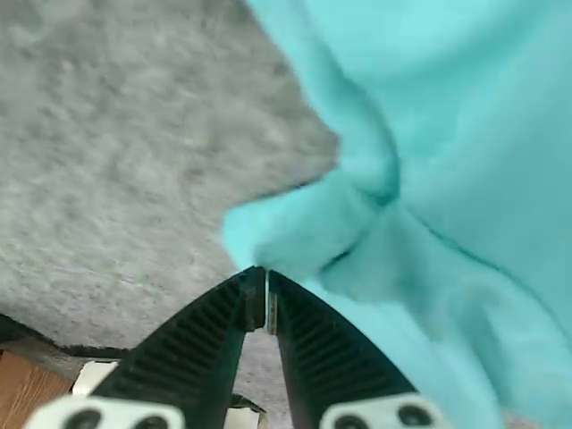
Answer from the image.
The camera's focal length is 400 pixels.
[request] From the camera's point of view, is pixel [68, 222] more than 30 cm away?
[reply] No.
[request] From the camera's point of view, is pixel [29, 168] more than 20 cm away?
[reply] No.
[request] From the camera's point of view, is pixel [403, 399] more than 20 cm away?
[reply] No.
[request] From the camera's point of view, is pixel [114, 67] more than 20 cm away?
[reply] No.
